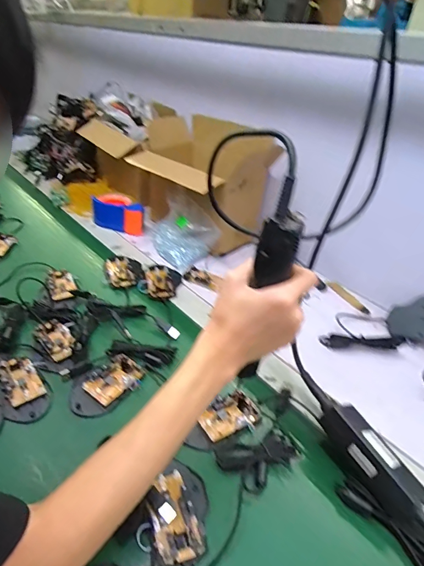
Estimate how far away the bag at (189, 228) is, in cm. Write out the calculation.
Edges: (168, 194), (218, 237)
Actual size: about 13.7 cm
Apparent size = sqrt((218 - 168)^2 + (237 - 194)^2) = 66 px
Focal length: about 400 px
Depth = focal length * actual size / apparent size = 400 * 13.7 / 66 = 83.0 cm
